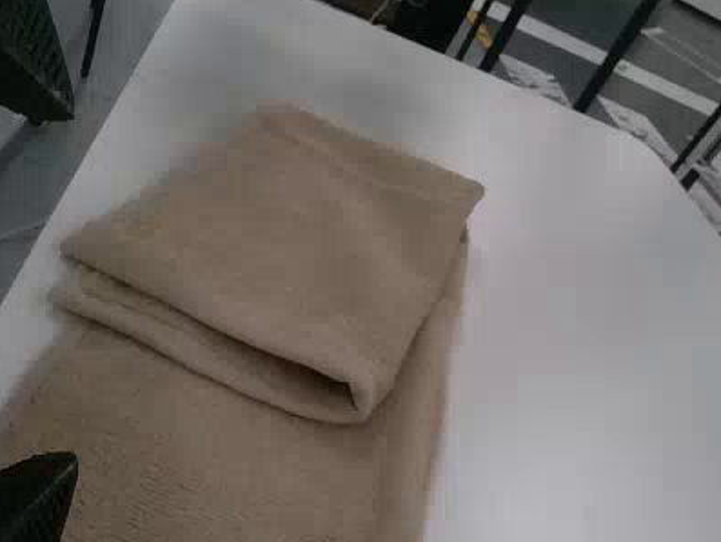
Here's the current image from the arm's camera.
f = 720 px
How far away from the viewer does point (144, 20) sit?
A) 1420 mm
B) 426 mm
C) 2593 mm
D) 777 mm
C) 2593 mm
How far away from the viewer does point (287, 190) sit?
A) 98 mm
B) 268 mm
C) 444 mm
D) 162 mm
C) 444 mm
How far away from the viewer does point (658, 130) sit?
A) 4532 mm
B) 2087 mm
A) 4532 mm
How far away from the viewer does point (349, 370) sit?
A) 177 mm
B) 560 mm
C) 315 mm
C) 315 mm
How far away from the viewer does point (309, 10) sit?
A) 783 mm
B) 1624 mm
A) 783 mm
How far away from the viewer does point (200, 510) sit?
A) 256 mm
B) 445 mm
A) 256 mm
